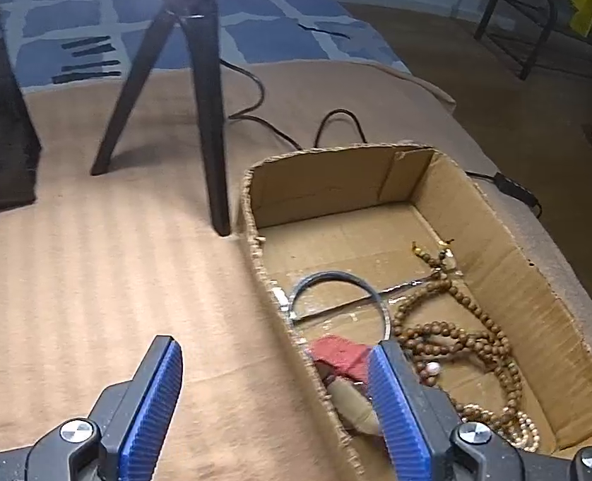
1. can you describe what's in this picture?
a gripper with blue-lined fingers is over an open cardboard box holding brown beads, a ring-shaped item and a bit of red material, with black tripod legs standing nearby.
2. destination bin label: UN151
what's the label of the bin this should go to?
it should go to the bin labeled UN151.
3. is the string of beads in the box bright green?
no, the beads are mostly brown
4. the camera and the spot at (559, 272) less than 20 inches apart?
yes
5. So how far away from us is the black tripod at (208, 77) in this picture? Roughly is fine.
Looks like 10 inches.
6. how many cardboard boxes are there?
there's one cardboard box.
